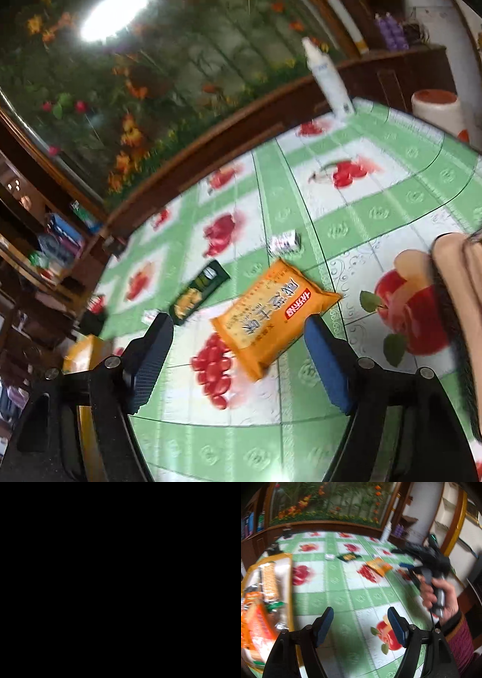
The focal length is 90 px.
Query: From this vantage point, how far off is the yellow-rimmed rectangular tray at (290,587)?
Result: 14 centimeters
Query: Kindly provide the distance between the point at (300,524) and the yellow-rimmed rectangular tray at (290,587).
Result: 118 centimeters
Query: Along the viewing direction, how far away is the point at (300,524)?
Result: 81 centimeters
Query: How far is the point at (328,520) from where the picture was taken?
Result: 98 centimeters
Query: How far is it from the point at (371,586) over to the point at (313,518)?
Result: 124 centimeters
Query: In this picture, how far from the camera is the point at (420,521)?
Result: 114 centimeters
